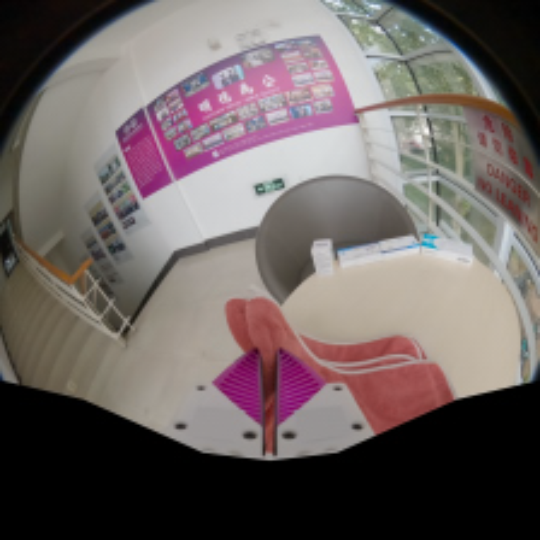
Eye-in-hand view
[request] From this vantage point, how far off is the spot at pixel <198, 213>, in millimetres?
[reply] It's 2556 millimetres away.
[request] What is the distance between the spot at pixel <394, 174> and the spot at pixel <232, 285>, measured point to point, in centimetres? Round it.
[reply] My estimate is 203 centimetres.
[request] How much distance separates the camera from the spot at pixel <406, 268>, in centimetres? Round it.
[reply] It's 41 centimetres away.
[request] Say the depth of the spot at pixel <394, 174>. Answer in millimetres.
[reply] About 1786 millimetres from the camera.
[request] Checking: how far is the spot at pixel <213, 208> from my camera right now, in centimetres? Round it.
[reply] Somewhere near 249 centimetres.
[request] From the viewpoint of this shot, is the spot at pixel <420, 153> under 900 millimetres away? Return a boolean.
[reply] false
